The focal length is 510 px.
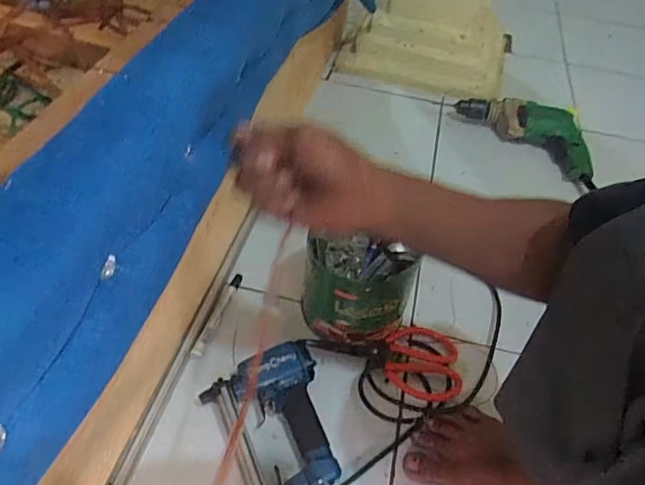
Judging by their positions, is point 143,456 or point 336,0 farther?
point 336,0

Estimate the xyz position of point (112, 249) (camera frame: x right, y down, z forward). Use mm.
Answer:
(-180, 6, 435)

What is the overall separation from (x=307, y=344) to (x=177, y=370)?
167 millimetres

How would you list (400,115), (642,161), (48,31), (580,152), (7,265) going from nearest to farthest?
(7,265) < (48,31) < (580,152) < (400,115) < (642,161)

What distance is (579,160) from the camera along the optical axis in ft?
2.962

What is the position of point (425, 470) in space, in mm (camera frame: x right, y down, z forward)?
(118, 261, 583)

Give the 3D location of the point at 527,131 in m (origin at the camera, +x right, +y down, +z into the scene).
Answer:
(0.380, -0.205, 0.942)

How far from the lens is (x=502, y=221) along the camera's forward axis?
419 mm

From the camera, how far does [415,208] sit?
41.1 cm

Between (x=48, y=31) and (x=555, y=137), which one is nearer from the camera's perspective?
(x=48, y=31)

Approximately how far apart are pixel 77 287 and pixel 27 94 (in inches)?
14.03

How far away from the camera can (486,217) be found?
1.375 ft

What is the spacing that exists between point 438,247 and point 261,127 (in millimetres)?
180

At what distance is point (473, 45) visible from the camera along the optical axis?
1.030 m

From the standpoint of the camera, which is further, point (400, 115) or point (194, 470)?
point (400, 115)

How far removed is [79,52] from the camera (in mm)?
575

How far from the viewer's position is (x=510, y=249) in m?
0.424

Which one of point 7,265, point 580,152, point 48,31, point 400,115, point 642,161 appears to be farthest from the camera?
point 642,161

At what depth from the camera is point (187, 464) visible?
58.5 cm

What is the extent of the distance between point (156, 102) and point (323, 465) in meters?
0.423

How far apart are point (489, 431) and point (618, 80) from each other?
97.0 cm

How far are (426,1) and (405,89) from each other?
6.74 inches

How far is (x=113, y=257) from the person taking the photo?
0.434 metres
